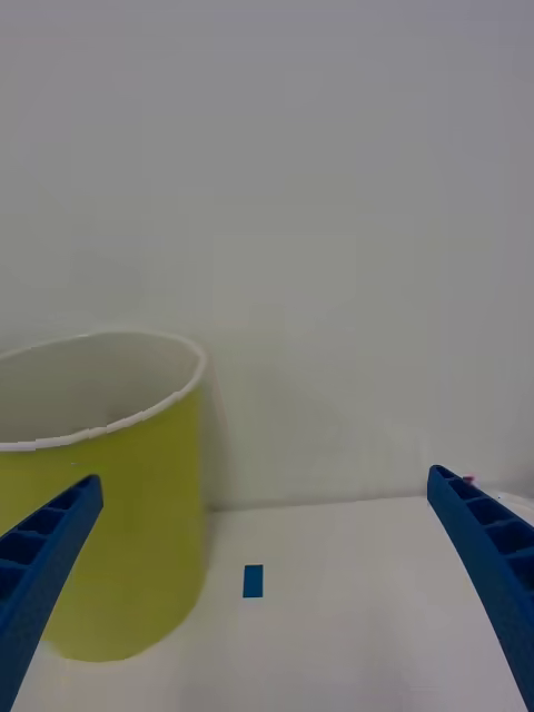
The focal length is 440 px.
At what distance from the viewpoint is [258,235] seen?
0.400 meters

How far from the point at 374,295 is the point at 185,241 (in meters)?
0.186

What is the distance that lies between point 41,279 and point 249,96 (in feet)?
0.824

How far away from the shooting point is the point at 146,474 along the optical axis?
302 millimetres

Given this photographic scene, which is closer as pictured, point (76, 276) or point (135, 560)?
point (135, 560)

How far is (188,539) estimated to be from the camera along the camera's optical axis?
14.59 inches

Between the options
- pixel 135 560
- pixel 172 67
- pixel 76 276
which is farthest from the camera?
pixel 76 276

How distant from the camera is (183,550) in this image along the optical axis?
366 mm

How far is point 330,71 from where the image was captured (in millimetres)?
356

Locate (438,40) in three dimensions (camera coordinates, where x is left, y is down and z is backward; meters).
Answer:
(-0.142, -0.257, -0.349)

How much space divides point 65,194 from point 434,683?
504 millimetres

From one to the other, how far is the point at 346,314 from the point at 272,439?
0.163 m

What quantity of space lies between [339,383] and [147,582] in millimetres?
257

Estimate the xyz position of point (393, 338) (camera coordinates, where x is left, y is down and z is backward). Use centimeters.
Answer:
(-13.1, -2.1, -44.0)

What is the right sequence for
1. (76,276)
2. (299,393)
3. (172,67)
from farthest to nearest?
(299,393), (76,276), (172,67)

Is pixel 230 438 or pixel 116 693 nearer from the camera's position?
pixel 116 693

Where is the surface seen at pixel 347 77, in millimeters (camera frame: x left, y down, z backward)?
(-70, -233, -357)

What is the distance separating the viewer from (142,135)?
14.64 inches

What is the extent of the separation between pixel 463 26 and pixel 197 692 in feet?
1.849

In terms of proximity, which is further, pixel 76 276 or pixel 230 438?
pixel 230 438

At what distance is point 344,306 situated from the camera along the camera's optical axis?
1.397 ft

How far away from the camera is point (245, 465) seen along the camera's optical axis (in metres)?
0.502

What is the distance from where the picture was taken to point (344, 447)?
1.621 ft
